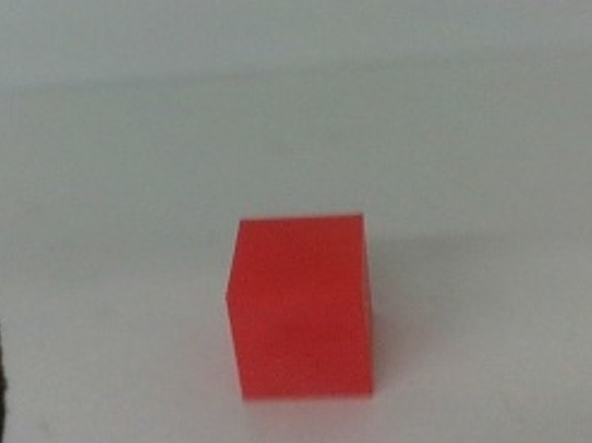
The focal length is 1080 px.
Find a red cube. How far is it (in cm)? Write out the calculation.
Position in the image: (298, 307)
Endpoints: (295, 216), (303, 397)
Apparent size = √((303 − 295)² + (397 − 216)²) = 181 px
True size ≈ 6.7 cm
Distance from the camera = focal length × true size ÷ apparent size = 1080 × 6.7 ÷ 181 = 40.0 cm
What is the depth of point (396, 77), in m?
0.649
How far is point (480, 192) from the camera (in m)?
0.526
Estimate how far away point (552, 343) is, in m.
0.424
